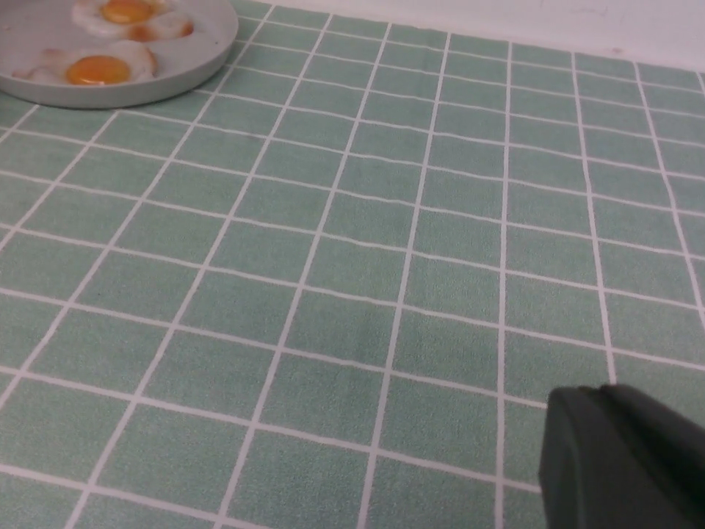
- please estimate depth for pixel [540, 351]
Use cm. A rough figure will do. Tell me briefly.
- Pixel [540, 351] is at a depth of 30cm.
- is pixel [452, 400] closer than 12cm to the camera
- no
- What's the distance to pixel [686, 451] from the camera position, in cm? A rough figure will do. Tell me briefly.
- From the viewpoint of this photo, pixel [686, 451] is 9cm away.
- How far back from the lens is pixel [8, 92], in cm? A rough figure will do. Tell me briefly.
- Pixel [8, 92] is at a depth of 41cm.
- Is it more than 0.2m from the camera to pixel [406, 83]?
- yes
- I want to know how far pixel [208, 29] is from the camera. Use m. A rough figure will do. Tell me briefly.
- From the lens, pixel [208, 29] is about 0.50m away.
